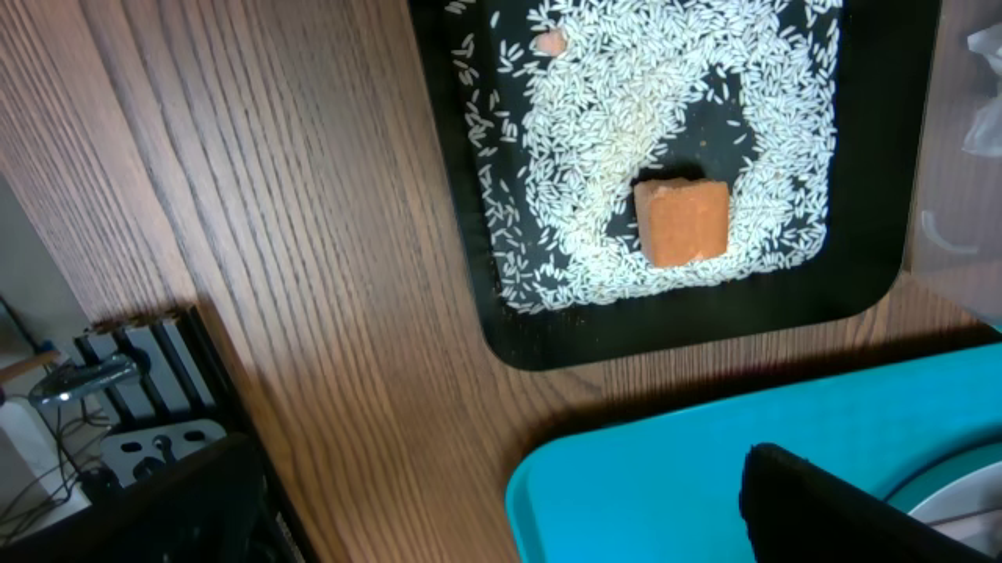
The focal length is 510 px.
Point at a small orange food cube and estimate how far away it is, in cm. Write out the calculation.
Location: (683, 208)
Edges: (639, 224), (728, 219)
Size in the image = √((728 − 639)² + (224 − 219)²) = 89 px
Physical size ≈ 3.9 cm
Distance from the camera = focal length × physical size / size in the image = 510 × 3.9 / 89 = 22.3 cm
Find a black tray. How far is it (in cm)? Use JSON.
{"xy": [819, 291], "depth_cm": 26.3}
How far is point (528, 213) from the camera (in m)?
0.245
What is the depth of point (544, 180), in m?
0.238
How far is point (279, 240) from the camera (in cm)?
24.7
